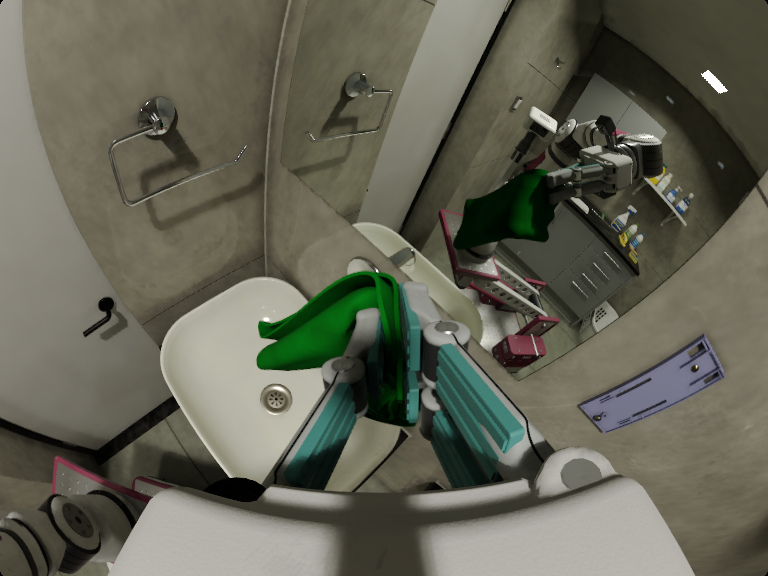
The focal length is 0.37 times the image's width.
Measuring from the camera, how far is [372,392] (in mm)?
100

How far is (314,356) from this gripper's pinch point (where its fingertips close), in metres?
0.08

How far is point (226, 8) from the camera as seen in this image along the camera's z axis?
203mm

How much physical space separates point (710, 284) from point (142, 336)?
4.073ft

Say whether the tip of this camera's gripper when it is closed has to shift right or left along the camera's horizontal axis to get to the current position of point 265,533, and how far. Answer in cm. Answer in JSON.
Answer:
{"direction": "left", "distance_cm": 1.9}

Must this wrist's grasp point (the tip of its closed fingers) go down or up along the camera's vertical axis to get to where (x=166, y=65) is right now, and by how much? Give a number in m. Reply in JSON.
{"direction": "up", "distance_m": 0.306}

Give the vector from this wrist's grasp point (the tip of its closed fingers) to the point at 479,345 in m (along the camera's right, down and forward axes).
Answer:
(0.120, 0.051, 0.226)

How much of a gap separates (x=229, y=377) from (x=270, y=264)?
0.30m

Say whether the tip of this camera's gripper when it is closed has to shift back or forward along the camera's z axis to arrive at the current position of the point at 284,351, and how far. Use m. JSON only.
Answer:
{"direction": "forward", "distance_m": 0.066}

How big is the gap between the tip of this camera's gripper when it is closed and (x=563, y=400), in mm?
303

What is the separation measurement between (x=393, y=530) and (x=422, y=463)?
825 mm

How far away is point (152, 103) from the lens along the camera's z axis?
0.758ft

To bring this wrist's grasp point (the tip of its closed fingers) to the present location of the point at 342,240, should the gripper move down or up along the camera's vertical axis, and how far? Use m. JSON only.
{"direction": "up", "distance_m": 0.098}

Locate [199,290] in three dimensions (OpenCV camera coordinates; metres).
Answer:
(-0.431, 0.006, 0.578)

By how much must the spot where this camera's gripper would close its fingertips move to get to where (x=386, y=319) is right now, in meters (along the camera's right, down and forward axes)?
(-0.003, -0.011, -0.011)

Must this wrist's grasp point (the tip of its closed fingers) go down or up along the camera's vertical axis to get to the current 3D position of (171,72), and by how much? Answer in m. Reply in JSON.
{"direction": "up", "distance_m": 0.303}

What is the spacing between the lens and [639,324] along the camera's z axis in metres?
0.20

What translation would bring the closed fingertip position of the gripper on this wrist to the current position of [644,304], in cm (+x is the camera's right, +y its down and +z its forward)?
(23.2, -0.9, 5.7)

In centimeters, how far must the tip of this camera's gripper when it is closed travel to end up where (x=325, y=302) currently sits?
6.4

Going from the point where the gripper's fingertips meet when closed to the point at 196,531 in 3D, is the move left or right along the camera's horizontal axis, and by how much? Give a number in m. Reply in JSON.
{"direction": "left", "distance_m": 0.029}
